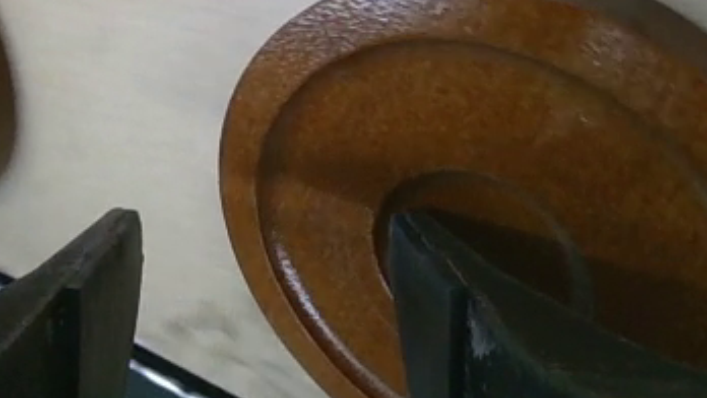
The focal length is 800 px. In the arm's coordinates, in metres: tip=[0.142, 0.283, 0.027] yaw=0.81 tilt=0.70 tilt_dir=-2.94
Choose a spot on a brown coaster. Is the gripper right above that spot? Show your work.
Brown coaster: pixel (515, 96)
Spot straight below the gripper: (298, 201)
Gap right in the picture ≈ 0.038 m
Gap up in the picture ≈ 0.034 m
Picture right, in the arm's axes = (cos(yaw), sin(yaw)) = (cos(0.81), sin(0.81)) = (0.689, 0.724)
Picture up, in the arm's axes = (-sin(yaw), cos(yaw)) = (-0.724, 0.689)
Move = gap right × picture right + gap up × picture up = 0.038 × (0.689, 0.724) + 0.034 × (-0.724, 0.689) = (0.002, 0.051) m
Goal = tip + move = (0.142, 0.283) + (0.002, 0.051) = (0.144, 0.334) m
Length of the move = √(0.002² + 0.051²) = 0.051 m
Lined up (within 0.02 m)? 0.051 ≥ 0.02, so no
